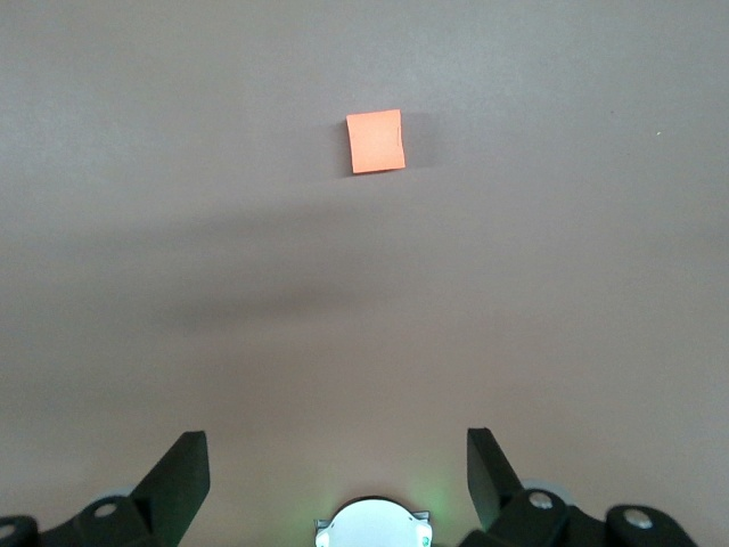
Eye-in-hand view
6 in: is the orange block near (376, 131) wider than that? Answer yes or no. No
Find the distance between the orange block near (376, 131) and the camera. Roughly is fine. Approximately 0.51 m
